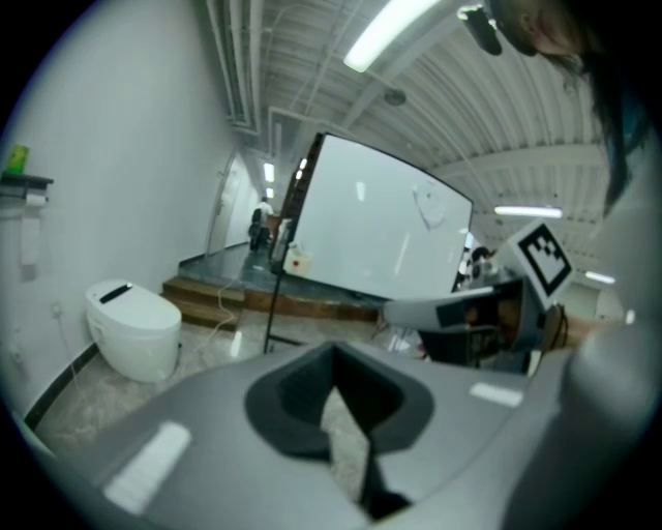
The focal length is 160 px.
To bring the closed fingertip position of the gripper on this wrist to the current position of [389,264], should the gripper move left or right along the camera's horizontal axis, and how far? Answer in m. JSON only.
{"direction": "right", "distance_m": 0.344}

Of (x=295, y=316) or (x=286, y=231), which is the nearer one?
(x=295, y=316)

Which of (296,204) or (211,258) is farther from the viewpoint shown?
(296,204)

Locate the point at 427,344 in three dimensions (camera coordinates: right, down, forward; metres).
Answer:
(0.105, 0.087, 0.142)

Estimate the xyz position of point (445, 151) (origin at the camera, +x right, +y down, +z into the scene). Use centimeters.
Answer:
(164.9, -163.0, 165.2)

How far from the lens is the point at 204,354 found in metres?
0.924

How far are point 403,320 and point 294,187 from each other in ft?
11.284

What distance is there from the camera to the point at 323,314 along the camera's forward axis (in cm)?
216.5

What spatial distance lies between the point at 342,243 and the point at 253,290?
1.462 metres

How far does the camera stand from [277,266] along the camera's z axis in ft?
9.164

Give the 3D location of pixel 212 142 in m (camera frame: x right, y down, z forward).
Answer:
(-1.562, -1.611, 1.434)

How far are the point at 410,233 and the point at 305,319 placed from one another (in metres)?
1.730

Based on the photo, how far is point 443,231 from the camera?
2.977 feet

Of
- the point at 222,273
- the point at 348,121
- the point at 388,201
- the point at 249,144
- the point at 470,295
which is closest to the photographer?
the point at 470,295

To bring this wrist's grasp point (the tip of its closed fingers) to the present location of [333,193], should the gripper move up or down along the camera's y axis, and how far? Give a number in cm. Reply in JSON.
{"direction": "up", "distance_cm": 45.1}

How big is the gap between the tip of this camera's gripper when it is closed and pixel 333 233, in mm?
775

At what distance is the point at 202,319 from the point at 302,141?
2882 millimetres

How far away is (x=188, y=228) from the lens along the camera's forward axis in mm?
1625

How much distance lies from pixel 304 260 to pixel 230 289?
4.997 ft

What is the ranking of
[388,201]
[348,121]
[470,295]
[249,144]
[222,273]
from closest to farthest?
[470,295]
[388,201]
[348,121]
[222,273]
[249,144]

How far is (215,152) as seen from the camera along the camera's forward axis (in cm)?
162.6

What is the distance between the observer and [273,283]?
2267 mm

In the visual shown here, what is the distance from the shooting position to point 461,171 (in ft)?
5.527

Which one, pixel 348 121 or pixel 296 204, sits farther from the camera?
pixel 296 204

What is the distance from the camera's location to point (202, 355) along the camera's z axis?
2.965ft

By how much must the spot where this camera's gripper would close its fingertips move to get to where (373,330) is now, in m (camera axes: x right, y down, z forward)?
(0.651, 0.971, 2.132)

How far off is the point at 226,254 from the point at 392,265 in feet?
11.435
